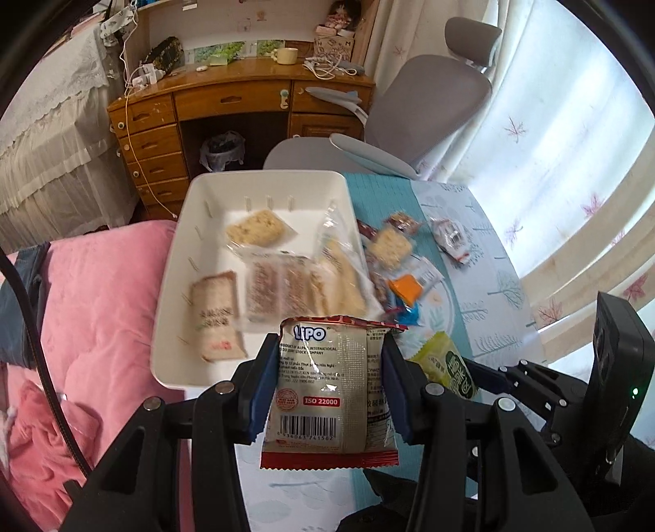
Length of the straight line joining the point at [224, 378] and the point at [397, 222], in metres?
0.374
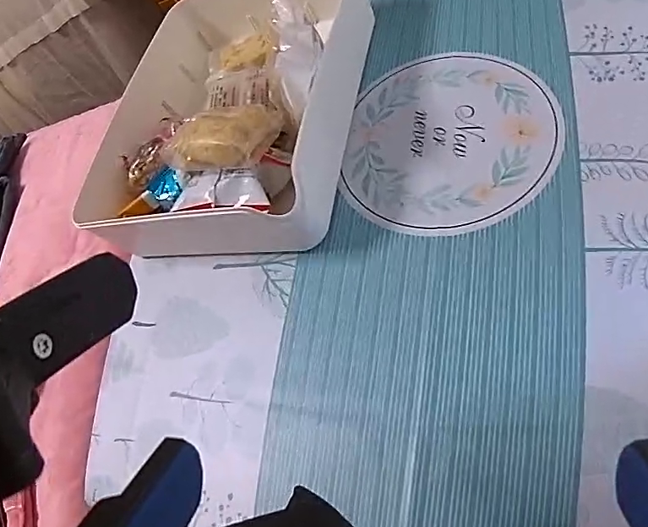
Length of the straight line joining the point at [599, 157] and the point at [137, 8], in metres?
1.528
